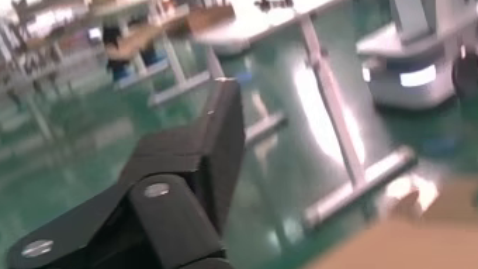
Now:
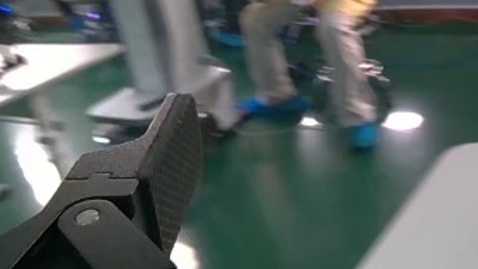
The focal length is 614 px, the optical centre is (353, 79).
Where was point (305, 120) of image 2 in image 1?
out of view
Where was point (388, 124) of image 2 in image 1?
out of view
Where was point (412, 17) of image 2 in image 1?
out of view
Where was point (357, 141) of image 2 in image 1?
out of view
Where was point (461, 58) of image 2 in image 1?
out of view
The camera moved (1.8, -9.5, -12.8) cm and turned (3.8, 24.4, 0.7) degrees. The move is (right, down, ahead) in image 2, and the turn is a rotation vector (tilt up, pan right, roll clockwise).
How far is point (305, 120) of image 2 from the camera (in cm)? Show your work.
In image 1: out of view, so can't triangulate
Depth: about 295.4 cm
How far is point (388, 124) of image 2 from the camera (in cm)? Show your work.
In image 1: out of view, so can't triangulate
Depth: about 275.2 cm
